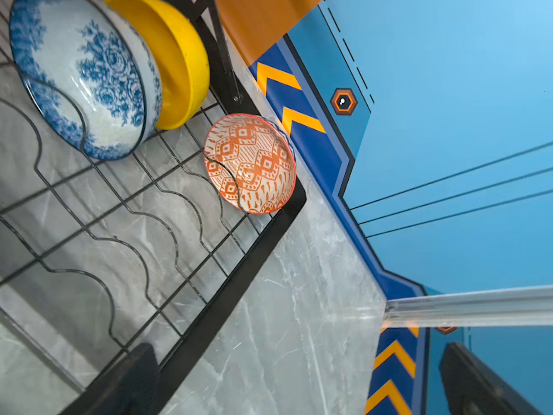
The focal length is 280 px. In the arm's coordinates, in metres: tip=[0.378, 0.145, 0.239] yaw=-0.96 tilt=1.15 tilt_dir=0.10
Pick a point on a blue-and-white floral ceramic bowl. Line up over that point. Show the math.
Blue-and-white floral ceramic bowl: at (77, 47)
Where the gripper would land: (96, 351)
Offset right in the image ≈ -0.087 m
Offset up in the image ≈ 0.218 m
Image right, in the arm's axes = (cos(yaw), sin(yaw)) = (cos(-0.96), sin(-0.96)) = (0.574, -0.819)
Image up, in the arm's axes = (-sin(yaw), cos(yaw)) = (0.819, 0.574)
Move = offset right × image right + offset up × image up = -0.087 × (0.574, -0.819) + 0.218 × (0.819, 0.574) = (0.129, 0.196) m
Goal = tip + move = (0.378, 0.145) + (0.129, 0.196) = (0.507, 0.341) m
Distance to move = √(0.129² + 0.196²) = 0.235 m
Lined up already (within 0.02 m)? 0.235 ≥ 0.02, so no
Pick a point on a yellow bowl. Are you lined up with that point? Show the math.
Yellow bowl: at (163, 26)
Where the gripper would land: (96, 351)
Offset right in the image ≈ -0.043 m, after correcting for the viewing angle (in raw pixels, the point is right of the landing spot)
Offset up in the image ≈ 0.229 m
Image right, in the arm's axes = (cos(yaw), sin(yaw)) = (cos(-0.96), sin(-0.96)) = (0.574, -0.819)
Image up, in the arm's axes = (-sin(yaw), cos(yaw)) = (0.819, 0.574)
Move = offset right × image right + offset up × image up = -0.043 × (0.574, -0.819) + 0.229 × (0.819, 0.574) = (0.163, 0.167) m
Goal = tip + move = (0.378, 0.145) + (0.163, 0.167) = (0.541, 0.312) m
Distance to move = √(0.163² + 0.167²) = 0.233 m
Lined up (within 0.02 m)? 0.233 ≥ 0.02, so no
